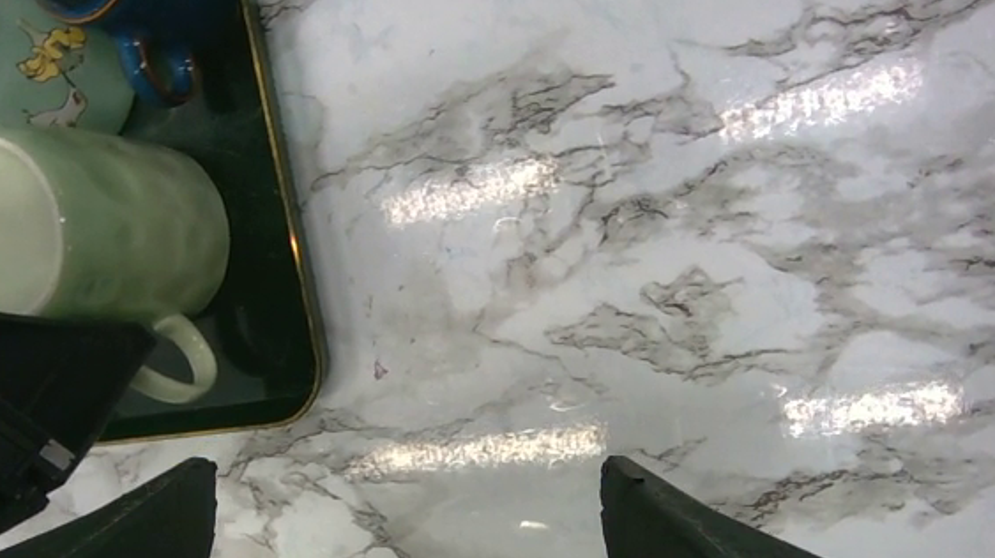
To bring the blue mug located at 168,6 within the gripper's grasp, should the gripper travel toward the camera image's left side? Yes.
Someone sharing the camera's viewpoint is told to glance toward the blue mug located at 168,6. With 12 o'clock straight ahead, should they glance nearer 3 o'clock or 9 o'clock? 9 o'clock.
Sweeping sideways from the photo's centre, which direction gets you to the dark green tray located at 262,332 before you hit the edge, right or left? Left.
